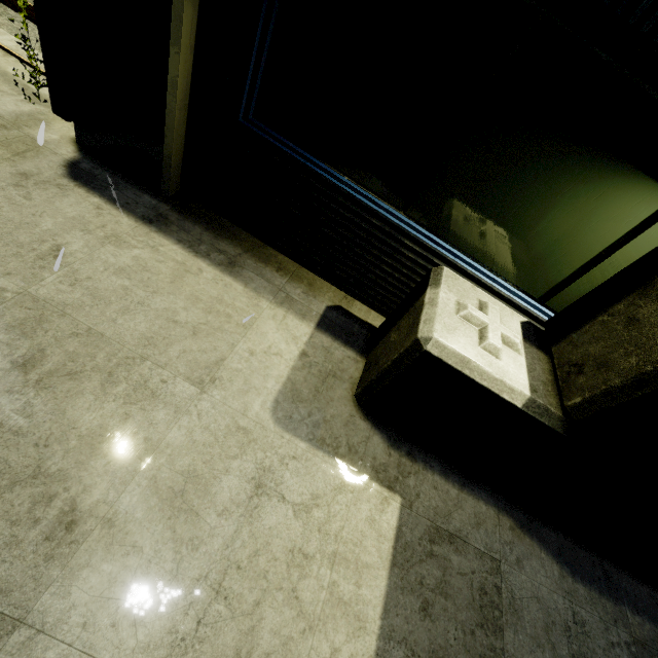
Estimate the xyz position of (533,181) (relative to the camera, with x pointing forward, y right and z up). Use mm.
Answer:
(2422, 1502, 1086)

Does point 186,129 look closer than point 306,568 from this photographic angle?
No

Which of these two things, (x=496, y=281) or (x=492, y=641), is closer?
(x=492, y=641)

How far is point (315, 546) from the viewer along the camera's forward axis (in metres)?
1.98

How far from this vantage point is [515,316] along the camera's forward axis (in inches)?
104

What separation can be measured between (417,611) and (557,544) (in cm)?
155

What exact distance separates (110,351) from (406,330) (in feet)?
6.53

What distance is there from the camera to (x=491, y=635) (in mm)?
2100

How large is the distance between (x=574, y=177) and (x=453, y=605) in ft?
9.84

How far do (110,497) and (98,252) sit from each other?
5.87ft

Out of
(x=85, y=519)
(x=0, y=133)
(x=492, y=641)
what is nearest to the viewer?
(x=85, y=519)

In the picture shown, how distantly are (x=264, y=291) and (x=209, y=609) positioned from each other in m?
2.22

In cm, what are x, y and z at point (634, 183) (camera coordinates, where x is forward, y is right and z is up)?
(224, 208, 99)

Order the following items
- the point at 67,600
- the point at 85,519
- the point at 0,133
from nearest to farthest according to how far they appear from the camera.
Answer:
the point at 67,600, the point at 85,519, the point at 0,133

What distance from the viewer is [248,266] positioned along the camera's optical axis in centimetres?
311

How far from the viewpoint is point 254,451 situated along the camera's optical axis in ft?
7.05

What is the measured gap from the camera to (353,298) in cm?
349

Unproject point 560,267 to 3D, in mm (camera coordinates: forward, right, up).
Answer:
(2742, 1932, 510)

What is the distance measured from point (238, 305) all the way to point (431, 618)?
253 centimetres

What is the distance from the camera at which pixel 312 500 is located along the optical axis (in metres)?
2.12

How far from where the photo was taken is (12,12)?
421 centimetres

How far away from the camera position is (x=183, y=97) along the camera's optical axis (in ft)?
8.70

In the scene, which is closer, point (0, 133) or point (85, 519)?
point (85, 519)
